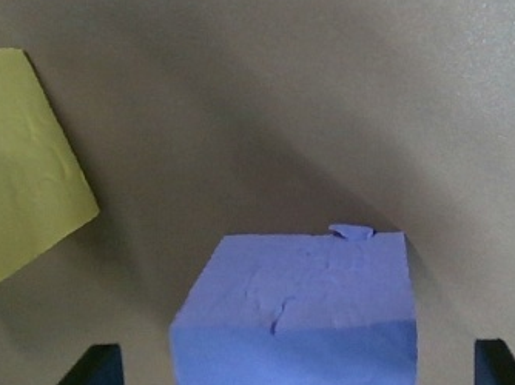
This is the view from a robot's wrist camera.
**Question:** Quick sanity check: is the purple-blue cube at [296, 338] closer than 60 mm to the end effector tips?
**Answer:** yep

